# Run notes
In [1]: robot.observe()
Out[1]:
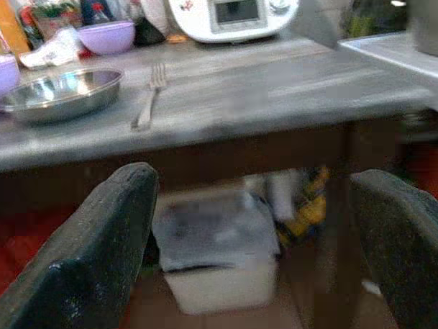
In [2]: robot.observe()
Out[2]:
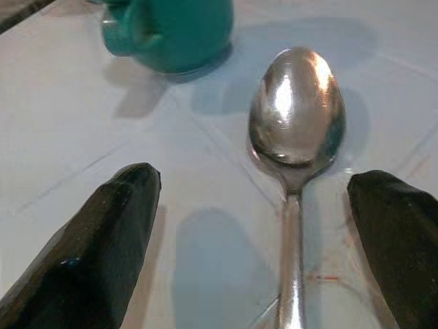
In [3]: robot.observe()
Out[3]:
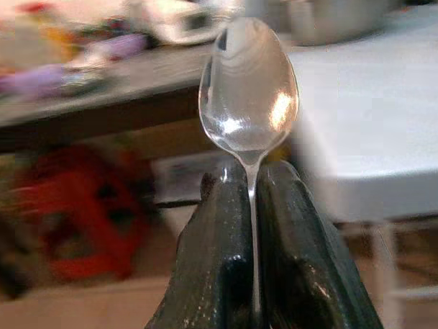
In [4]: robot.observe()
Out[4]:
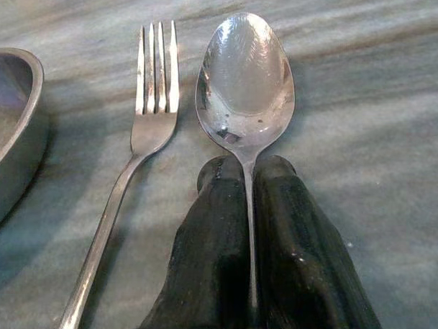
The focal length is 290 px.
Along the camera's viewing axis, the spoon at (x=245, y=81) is 12 centimeters out.
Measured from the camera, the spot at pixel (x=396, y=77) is 12 centimeters away.
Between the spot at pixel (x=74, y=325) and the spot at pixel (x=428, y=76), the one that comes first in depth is the spot at pixel (x=74, y=325).
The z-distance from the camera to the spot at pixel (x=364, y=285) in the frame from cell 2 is 9 centimeters.
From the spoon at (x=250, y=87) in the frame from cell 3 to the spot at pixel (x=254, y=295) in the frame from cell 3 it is 8 centimeters.
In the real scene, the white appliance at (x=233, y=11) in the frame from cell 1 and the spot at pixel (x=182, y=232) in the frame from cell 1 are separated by 57 centimeters, point to point.
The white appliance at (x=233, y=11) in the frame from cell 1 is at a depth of 61 centimeters.
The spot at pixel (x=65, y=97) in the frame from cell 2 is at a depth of 20 centimeters.
